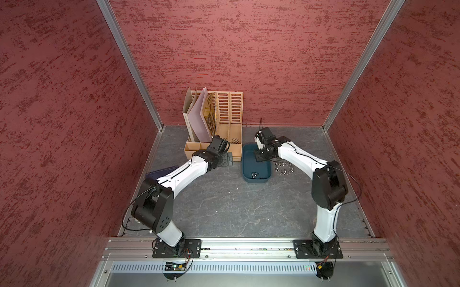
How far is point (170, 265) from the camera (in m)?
0.735
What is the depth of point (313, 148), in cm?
112.3
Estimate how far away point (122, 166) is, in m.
0.858
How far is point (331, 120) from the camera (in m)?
1.211
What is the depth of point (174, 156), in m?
1.073
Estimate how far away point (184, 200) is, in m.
0.897
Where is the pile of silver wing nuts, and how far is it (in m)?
(253, 174), 0.978 m
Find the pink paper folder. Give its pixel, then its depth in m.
(201, 129), 1.024 m
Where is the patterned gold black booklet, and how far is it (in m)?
(209, 113), 1.022 m
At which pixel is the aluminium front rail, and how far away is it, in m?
(212, 248), 0.768 m
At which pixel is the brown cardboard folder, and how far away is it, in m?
(189, 99), 0.985 m
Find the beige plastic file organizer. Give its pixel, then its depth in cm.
(222, 112), 117.4 cm
